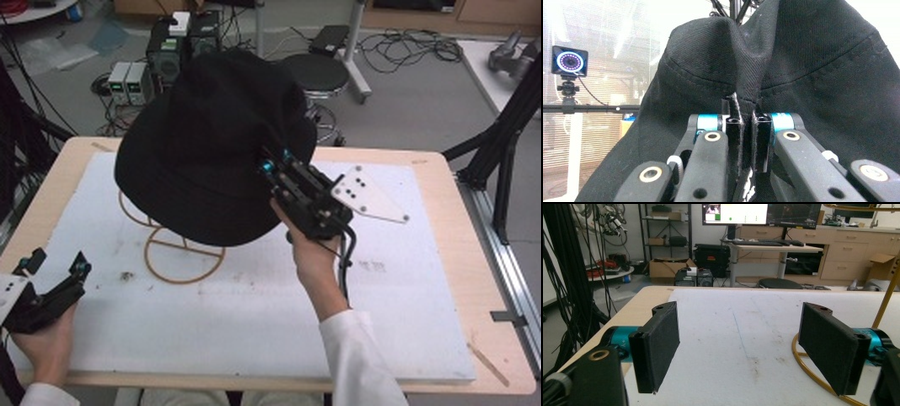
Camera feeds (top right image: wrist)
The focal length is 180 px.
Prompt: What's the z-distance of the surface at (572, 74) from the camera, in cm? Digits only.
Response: 85.0

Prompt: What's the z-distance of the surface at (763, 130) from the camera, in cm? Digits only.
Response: 8.7

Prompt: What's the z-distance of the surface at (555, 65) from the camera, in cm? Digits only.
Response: 80.6

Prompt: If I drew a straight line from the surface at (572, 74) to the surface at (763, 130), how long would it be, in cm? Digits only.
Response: 105.4

